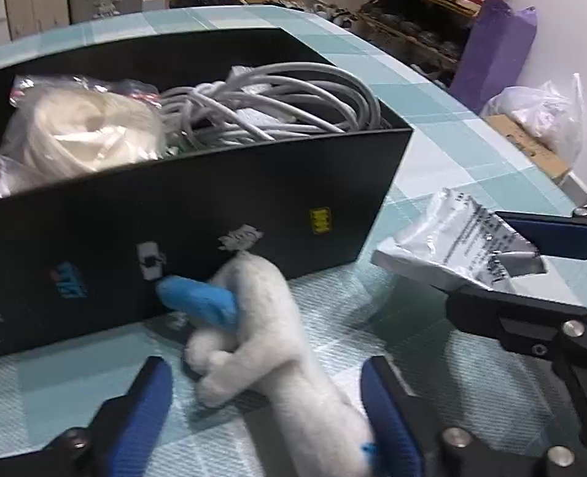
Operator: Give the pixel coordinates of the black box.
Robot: (160, 250)
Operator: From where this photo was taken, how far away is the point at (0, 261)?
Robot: 8.6 centimeters
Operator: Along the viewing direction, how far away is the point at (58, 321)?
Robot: 11.5 centimeters
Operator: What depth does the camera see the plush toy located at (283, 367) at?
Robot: 10.6 centimeters
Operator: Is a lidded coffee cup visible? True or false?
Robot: false
